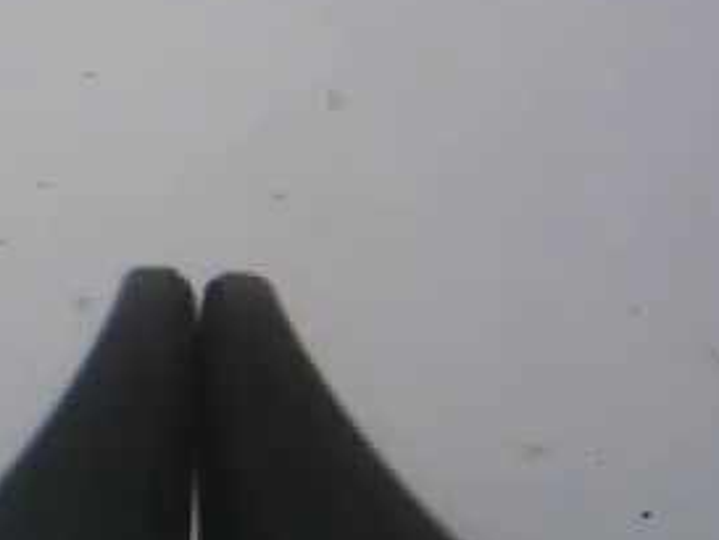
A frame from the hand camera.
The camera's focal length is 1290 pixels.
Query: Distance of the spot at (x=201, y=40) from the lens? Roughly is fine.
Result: 0.29 meters
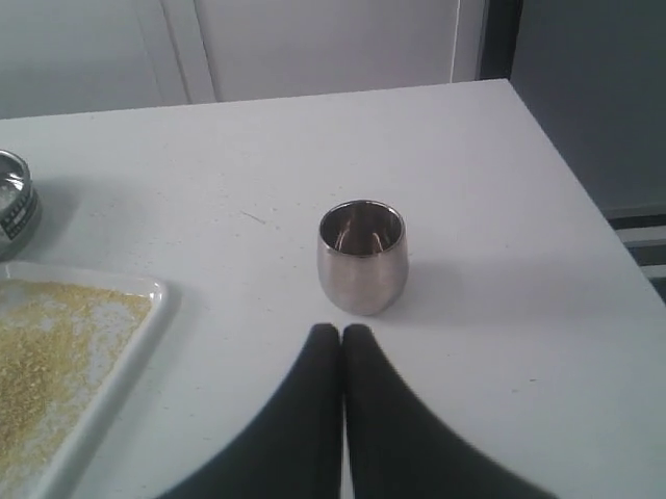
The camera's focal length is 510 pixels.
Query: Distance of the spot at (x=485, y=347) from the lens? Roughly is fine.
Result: 0.39 meters
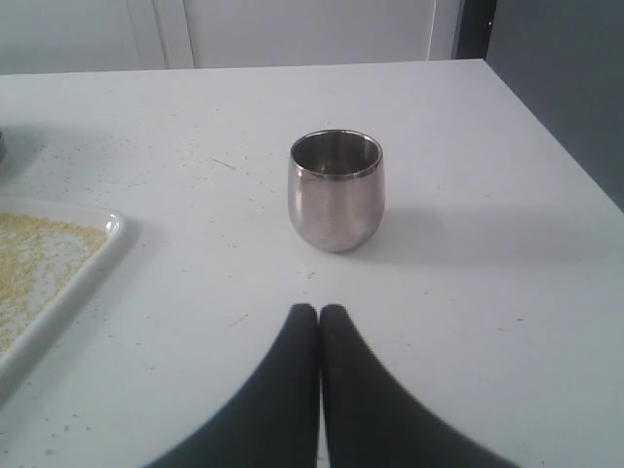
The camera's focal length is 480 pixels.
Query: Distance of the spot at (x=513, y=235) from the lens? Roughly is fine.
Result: 0.37 meters
